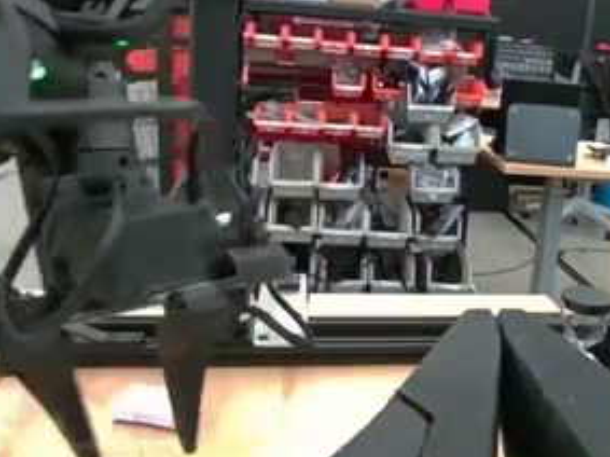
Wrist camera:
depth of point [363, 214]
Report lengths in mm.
2303
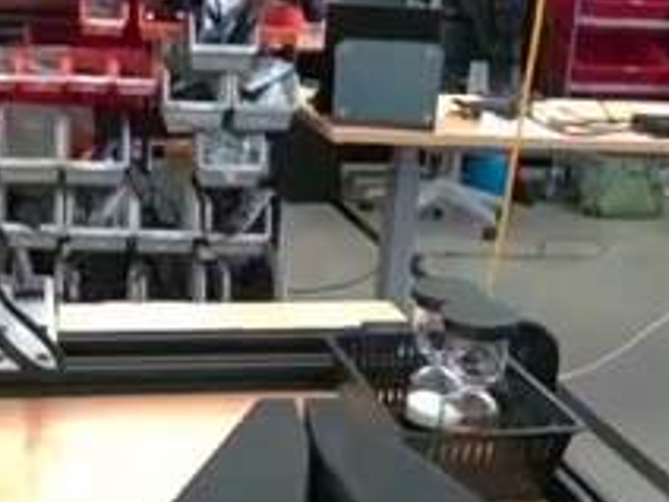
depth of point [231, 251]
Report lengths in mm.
2392
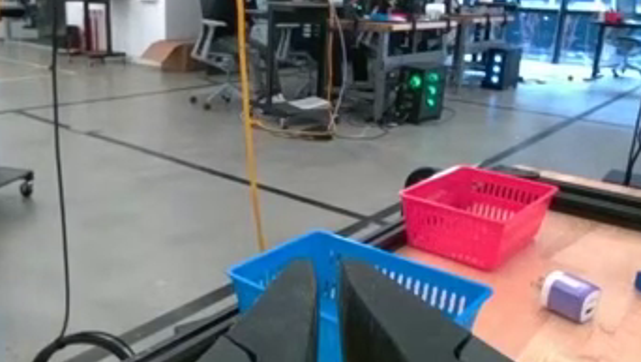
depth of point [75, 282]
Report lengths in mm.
2076
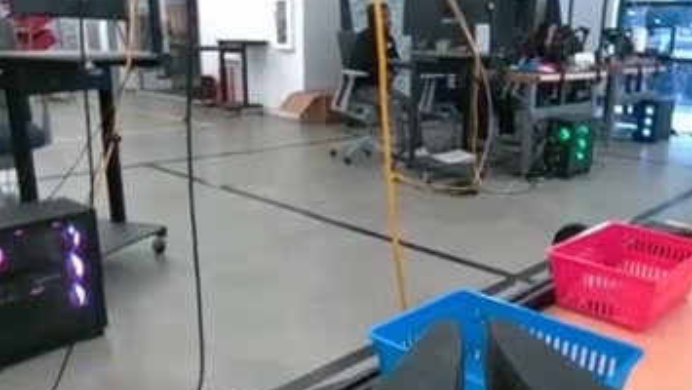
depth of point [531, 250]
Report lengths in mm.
2882
